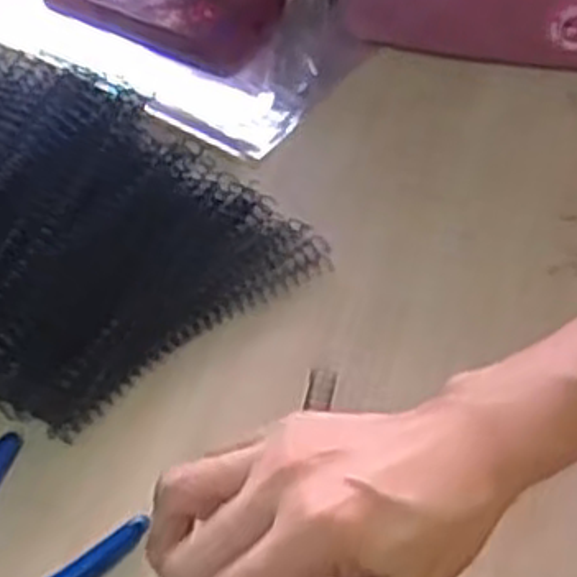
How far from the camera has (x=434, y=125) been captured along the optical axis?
0.67 meters

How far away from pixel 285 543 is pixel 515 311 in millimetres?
258

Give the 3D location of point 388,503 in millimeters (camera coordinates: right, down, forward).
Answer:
(35, 72, 372)

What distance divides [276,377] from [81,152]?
0.17m

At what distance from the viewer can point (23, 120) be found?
1.995ft

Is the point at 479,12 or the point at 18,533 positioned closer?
the point at 18,533

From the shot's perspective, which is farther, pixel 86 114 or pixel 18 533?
pixel 86 114

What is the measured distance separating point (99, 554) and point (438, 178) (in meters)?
0.29

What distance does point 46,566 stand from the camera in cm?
52.0

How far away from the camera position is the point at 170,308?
0.57 metres

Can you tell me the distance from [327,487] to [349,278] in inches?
9.39

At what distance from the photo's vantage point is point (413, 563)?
0.37m

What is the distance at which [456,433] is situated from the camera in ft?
1.30

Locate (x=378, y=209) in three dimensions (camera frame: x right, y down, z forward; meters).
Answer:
(0.054, -0.047, 0.629)

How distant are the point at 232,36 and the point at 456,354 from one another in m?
0.29

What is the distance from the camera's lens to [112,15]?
0.76m

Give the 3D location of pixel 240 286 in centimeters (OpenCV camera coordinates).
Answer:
(-2.5, -0.2, 59.0)

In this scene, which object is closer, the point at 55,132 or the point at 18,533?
the point at 18,533

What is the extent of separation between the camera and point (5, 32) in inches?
32.51

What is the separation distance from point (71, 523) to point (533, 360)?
23.8 cm

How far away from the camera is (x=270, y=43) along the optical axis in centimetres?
72.4
